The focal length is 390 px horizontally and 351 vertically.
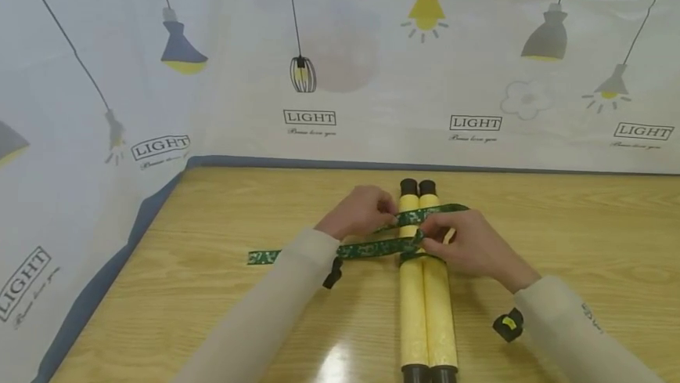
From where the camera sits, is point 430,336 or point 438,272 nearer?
point 430,336

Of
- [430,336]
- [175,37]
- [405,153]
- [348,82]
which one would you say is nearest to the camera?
[430,336]

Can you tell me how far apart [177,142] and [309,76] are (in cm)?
25.9

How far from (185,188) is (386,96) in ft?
1.380

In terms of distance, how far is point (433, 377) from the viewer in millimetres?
476

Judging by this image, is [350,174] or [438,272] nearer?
[438,272]

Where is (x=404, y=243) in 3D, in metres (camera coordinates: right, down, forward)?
(0.093, 0.083, 0.564)

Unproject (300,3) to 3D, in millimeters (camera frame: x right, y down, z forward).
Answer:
(-57, -298, 549)

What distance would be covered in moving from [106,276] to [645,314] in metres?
0.778

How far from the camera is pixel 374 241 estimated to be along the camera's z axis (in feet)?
2.117

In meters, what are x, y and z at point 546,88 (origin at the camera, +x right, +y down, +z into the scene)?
(0.341, -0.188, 0.599)

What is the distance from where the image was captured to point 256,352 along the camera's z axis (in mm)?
419

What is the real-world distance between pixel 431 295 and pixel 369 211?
0.153m

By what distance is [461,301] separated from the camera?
1.846ft

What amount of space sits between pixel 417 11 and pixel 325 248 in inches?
15.27

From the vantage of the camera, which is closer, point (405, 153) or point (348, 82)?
point (348, 82)

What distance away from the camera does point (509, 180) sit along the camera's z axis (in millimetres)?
717

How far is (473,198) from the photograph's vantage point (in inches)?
26.74

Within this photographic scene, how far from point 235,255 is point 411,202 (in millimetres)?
299

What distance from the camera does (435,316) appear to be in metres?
0.518

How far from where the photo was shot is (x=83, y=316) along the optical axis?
0.613 m

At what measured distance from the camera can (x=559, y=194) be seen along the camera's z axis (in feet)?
2.217

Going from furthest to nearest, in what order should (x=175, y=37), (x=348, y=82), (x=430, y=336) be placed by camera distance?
(x=348, y=82) → (x=175, y=37) → (x=430, y=336)
